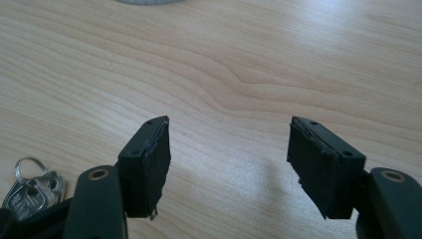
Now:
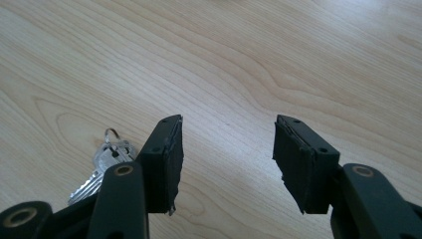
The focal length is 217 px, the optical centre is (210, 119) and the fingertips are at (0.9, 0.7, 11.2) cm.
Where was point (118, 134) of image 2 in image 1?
[43, 164]
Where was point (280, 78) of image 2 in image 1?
[243, 73]
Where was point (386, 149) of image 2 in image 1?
[386, 137]
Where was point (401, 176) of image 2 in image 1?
[414, 168]
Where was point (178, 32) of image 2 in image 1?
[124, 41]
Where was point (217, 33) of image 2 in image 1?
[167, 37]
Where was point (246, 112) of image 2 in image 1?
[206, 116]
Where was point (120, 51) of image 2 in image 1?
[57, 69]
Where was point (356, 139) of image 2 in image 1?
[347, 130]
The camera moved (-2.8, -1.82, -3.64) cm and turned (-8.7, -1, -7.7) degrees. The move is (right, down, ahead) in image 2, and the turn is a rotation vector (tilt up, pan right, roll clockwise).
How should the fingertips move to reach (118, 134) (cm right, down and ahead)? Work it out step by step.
Same point in image 1: (43, 164)
Lens distortion: small
With the camera's turn undone = (43, 164) rotated by (8.7, 1, 7.7) degrees = (49, 108)
Disparity in x = 49 - 118 = -69 px
Pixels from centre = 49 - 210 = -161 px
Depth = (focal length * move right - pixels from centre * move ahead) / disparity = (217 * (-2.8) - (-161) * (-3.64)) / (-69) = (-607.6 - 586.04) / (-69) = -1193.64 / (-69) = 17.3 cm
Right of the camera = (x - centre x) * depth / focal length = (118 - 210) * 17.3 / 217 = -7.3 cm
Down from the camera = (y - centre y) * depth / focal length = (134 - 119) * 17.3 / 217 = 1.2 cm
From the fingertips = (right, down, depth) - fingertips = (-7.3, 1.2, 17.3) - (0.9, 0.7, 11.2) = (-8.2, 0.5, 6.1) cm
Between the fingers? no
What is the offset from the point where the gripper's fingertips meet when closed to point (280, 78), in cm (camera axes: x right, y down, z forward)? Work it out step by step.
Same point in image 1: (243, 73)
Lens distortion: small
With the camera's turn undone = (243, 73) rotated by (8.7, 1, 7.7) degrees = (257, 42)
Disparity in y = 42 - 78 = -36 px
Pixels from centre = 42 - 119 = -77 px
Depth = (focal length * move down - pixels from centre * move ahead) / disparity = (217 * (-1.82) - (-77) * (-3.64)) / (-36) = (-394.94 - 280.28) / (-36) = -675.22 / (-36) = 18.8 cm
Right of the camera = (x - centre x) * depth / focal length = (280 - 210) * 18.8 / 217 = 6.1 cm
Down from the camera = (y - centre y) * depth / focal length = (78 - 119) * 18.8 / 217 = -3.6 cm
From the fingertips = (right, down, depth) - fingertips = (6.1, -3.6, 18.8) - (0.9, 0.7, 11.2) = (5.2, -4.3, 7.6) cm
Between the fingers? no
